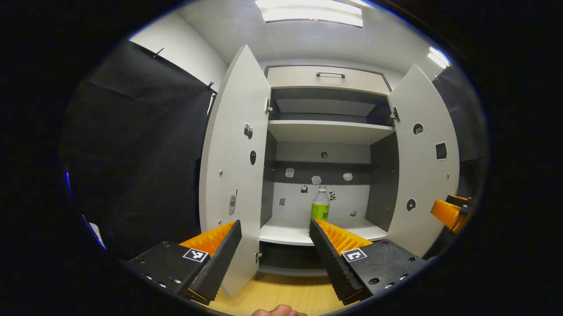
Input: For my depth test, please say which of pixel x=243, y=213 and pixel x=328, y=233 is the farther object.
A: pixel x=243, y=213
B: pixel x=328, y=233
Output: A: pixel x=243, y=213
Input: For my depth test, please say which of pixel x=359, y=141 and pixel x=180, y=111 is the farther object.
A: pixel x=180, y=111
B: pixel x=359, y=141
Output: A: pixel x=180, y=111
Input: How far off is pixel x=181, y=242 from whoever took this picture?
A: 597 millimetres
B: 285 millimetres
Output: A: 597 millimetres
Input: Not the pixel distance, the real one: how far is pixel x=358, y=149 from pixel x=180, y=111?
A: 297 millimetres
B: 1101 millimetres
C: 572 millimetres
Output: B: 1101 millimetres
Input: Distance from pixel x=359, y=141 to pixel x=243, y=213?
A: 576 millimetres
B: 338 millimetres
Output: A: 576 millimetres
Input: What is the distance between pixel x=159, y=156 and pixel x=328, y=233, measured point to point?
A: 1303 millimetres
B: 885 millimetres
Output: B: 885 millimetres
